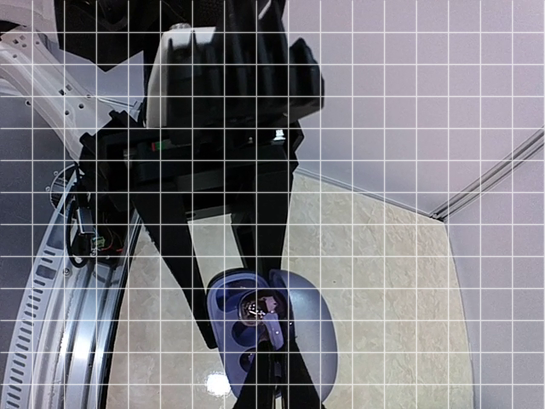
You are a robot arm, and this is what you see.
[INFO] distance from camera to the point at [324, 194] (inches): 22.1
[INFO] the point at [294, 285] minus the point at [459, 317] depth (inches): -17.5
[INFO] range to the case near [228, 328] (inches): 4.1
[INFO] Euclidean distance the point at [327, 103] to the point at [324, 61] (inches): 3.4
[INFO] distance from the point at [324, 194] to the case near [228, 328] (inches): 18.7
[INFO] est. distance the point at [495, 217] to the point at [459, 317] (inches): 10.2
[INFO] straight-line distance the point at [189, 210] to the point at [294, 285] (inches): 3.3
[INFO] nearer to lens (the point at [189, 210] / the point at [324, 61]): point at [189, 210]
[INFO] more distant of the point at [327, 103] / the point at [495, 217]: point at [495, 217]
